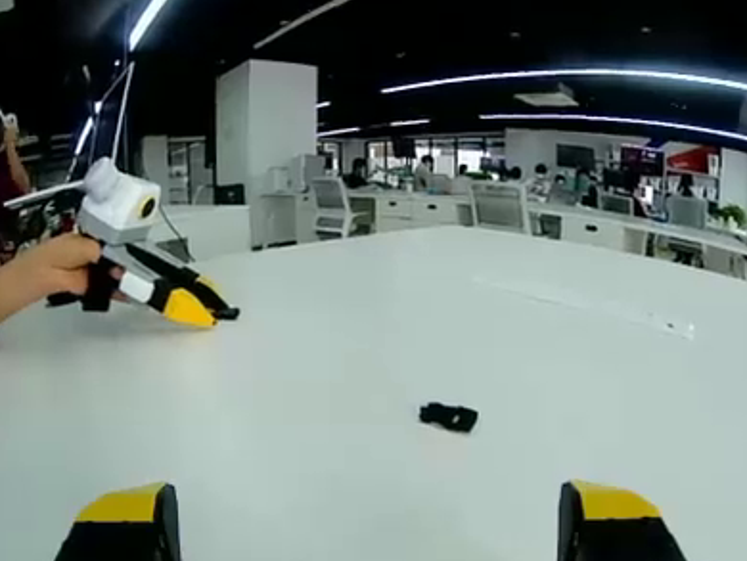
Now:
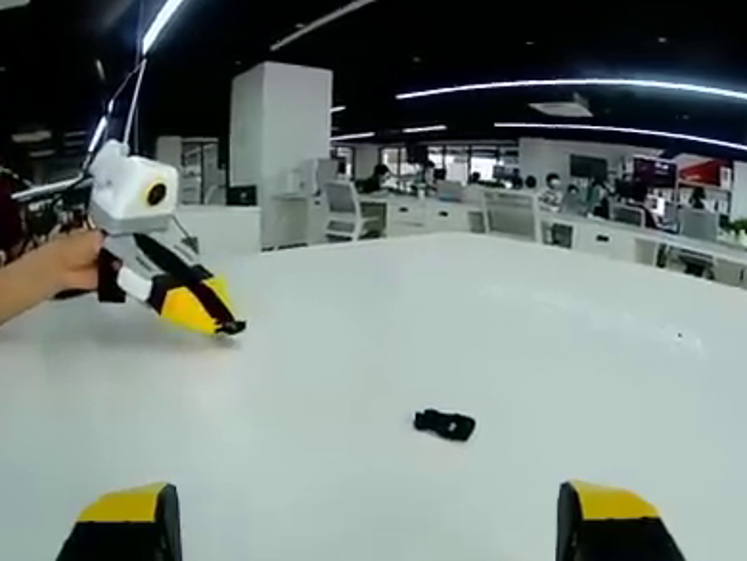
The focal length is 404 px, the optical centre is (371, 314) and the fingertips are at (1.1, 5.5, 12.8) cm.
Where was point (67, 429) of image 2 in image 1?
[78, 432]
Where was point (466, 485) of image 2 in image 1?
[467, 479]
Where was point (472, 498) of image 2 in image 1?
[475, 488]
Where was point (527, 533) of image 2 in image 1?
[527, 524]
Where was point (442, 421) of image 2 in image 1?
[446, 413]
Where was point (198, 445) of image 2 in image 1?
[194, 441]
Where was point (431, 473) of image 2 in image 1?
[432, 468]
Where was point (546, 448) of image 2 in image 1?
[544, 439]
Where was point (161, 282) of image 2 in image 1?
[161, 285]
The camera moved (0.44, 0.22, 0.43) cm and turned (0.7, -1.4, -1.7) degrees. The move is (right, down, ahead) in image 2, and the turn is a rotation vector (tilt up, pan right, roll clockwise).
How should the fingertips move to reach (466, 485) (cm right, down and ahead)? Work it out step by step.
Match in image 1: (467, 479)
Lens distortion: too large to triangulate
Depth by eye ≈ 17.1 cm
Right of the camera ≈ 4.4 cm
Down from the camera ≈ 7.9 cm
From the fingertips = (right, down, depth) - fingertips = (4.4, 7.9, 17.1) - (1.1, 5.5, 12.8) = (3.3, 2.4, 4.3) cm
Would closing now pinch that exact spot? no
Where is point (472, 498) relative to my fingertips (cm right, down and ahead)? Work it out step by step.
Match in image 1: (475, 488)
Lens distortion: too large to triangulate
Depth by eye ≈ 16.2 cm
Right of the camera ≈ 4.5 cm
Down from the camera ≈ 8.2 cm
From the fingertips = (right, down, depth) - fingertips = (4.5, 8.2, 16.2) - (1.1, 5.5, 12.8) = (3.4, 2.7, 3.4) cm
Would closing now pinch that exact spot? no
